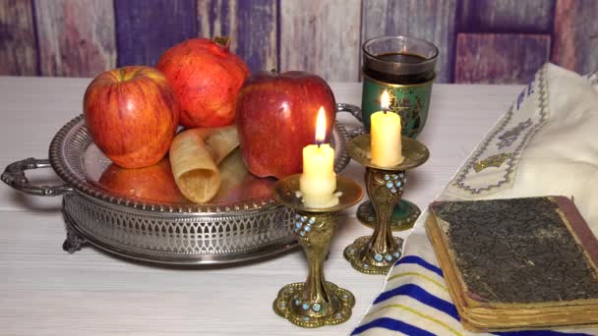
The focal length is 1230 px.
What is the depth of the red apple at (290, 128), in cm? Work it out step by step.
Edge pixels: (286, 71), (286, 176)
Actual size ≈ 8.4 cm
Size in pixels = 176 - 71 = 105 px
Depth = focal length · actual size / size in pixels = 1230 · 8.4 / 105 = 98.4 cm
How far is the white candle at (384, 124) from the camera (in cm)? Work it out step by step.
Edge pixels: (383, 90), (388, 167)
Actual size ≈ 5.7 cm
Size in pixels = √((388 - 383)² + (167 - 90)²) = 77 px
Depth = focal length · actual size / size in pixels = 1230 · 5.7 / 77 = 91.1 cm
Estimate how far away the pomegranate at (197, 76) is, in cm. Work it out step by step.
Edge pixels: (157, 68), (248, 68)
Actual size ≈ 7.8 cm
Size in pixels = 248 - 157 = 91 px
Depth = focal length · actual size / size in pixels = 1230 · 7.8 / 91 = 105.4 cm
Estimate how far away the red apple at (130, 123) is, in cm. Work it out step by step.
Edge pixels: (130, 65), (130, 168)
Actual size ≈ 8.4 cm
Size in pixels = 168 - 65 = 103 px
Depth = focal length · actual size / size in pixels = 1230 · 8.4 / 103 = 100.3 cm
